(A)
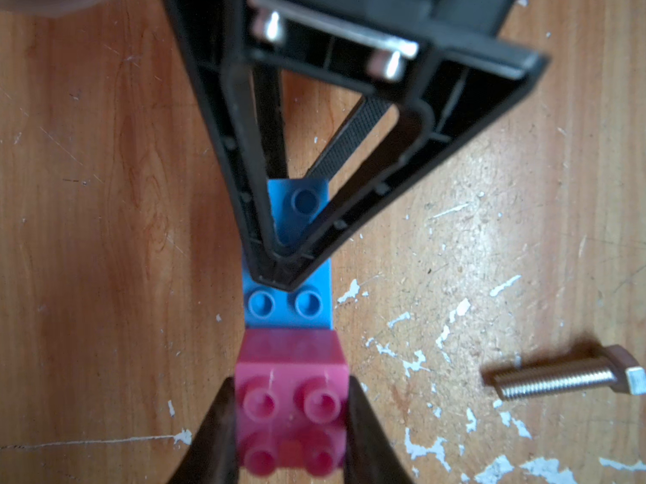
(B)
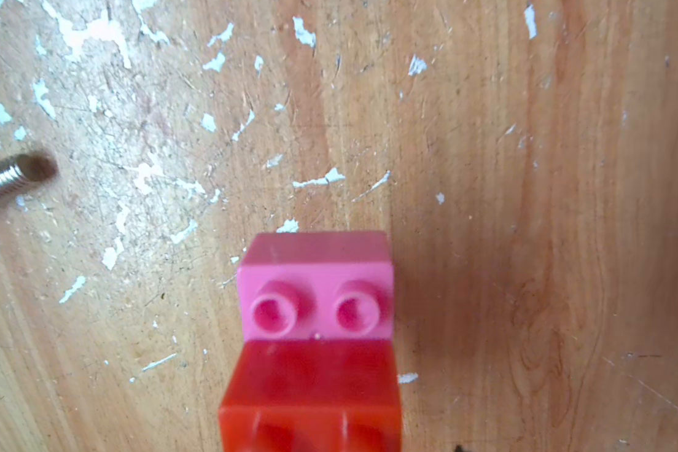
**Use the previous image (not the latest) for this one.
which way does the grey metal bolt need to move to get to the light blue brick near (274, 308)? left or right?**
left

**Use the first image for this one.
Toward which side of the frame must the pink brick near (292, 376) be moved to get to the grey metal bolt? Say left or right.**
right

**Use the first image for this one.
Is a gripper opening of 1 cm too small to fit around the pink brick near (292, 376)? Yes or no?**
yes

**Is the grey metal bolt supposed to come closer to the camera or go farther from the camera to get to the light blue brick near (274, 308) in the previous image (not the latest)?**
closer

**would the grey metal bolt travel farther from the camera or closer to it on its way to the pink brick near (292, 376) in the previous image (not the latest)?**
closer

